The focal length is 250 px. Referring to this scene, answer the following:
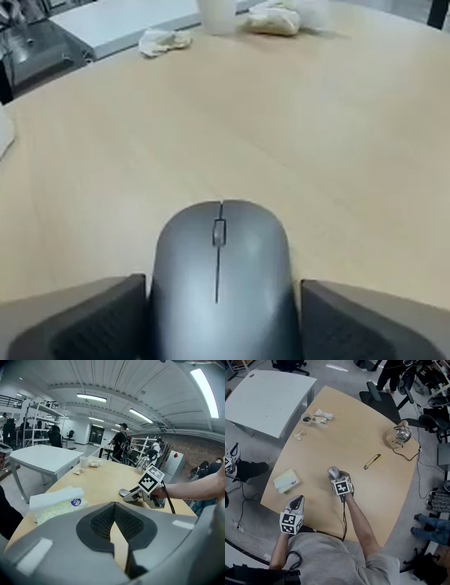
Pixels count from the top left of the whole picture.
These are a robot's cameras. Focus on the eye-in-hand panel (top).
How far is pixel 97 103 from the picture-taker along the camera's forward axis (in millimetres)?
238

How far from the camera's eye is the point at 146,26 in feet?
1.33

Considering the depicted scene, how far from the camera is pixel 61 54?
7.347 ft

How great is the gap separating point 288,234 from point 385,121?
0.442ft

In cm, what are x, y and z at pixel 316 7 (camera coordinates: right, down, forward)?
(13.4, -24.7, 29.7)

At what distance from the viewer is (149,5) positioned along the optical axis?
56.5 centimetres

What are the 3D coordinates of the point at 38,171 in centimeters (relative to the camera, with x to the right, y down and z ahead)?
(-15.5, -0.5, 17.8)

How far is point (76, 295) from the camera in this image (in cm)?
6.9

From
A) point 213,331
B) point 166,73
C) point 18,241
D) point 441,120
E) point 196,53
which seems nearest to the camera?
point 213,331

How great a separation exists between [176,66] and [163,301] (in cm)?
26.6

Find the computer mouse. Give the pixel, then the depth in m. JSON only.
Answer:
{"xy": [221, 315], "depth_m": 0.084}

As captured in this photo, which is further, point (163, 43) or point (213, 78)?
point (163, 43)

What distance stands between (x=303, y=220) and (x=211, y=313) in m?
0.07

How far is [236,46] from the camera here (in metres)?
0.30

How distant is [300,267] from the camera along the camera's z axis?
116 mm

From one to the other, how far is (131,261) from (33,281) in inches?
2.48

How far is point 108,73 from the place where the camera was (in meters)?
0.29

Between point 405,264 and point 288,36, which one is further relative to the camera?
point 288,36
